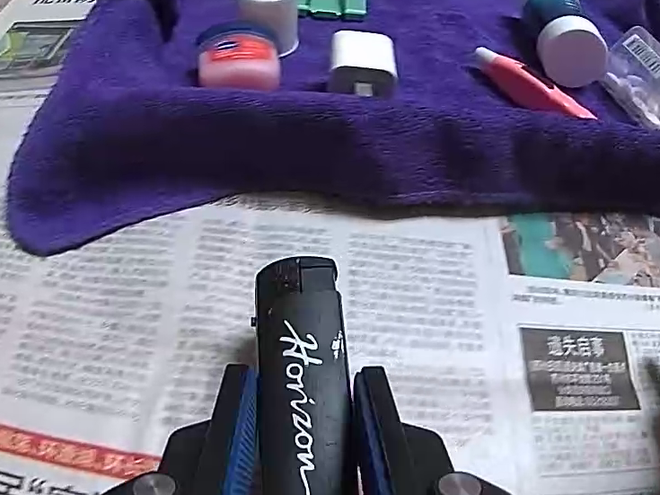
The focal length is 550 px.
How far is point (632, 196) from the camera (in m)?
0.196
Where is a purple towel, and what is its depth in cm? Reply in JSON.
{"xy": [124, 143], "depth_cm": 17.4}
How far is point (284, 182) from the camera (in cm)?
19.1
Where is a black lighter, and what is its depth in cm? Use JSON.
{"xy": [303, 386], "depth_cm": 11.7}
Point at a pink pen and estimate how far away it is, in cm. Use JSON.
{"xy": [508, 74], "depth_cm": 23.4}
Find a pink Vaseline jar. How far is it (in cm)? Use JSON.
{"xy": [233, 54], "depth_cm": 21.4}
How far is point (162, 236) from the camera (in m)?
0.181
